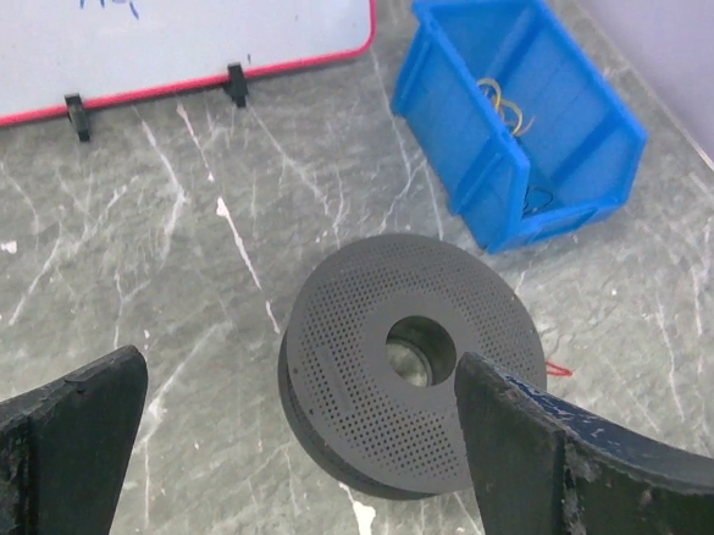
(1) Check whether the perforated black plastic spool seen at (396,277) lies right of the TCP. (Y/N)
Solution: Y
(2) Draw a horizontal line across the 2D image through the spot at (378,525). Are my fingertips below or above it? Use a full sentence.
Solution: The fingertips appear above the spot at (378,525) in the 2D image.
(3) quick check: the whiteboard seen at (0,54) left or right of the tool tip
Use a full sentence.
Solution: Relative to my fingers, the whiteboard seen at (0,54) is on my left.
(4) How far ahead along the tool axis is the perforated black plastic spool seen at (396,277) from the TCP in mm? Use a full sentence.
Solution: Along the tool axis, the perforated black plastic spool seen at (396,277) sits beyond the tool tip by 191 mm.
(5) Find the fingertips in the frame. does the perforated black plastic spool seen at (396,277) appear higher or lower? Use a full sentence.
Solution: In the frame, the perforated black plastic spool seen at (396,277) appears higher than the fingertips.
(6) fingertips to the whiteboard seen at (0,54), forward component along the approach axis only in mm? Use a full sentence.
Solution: The axial distance from the jaws to the whiteboard seen at (0,54) is 345 mm.
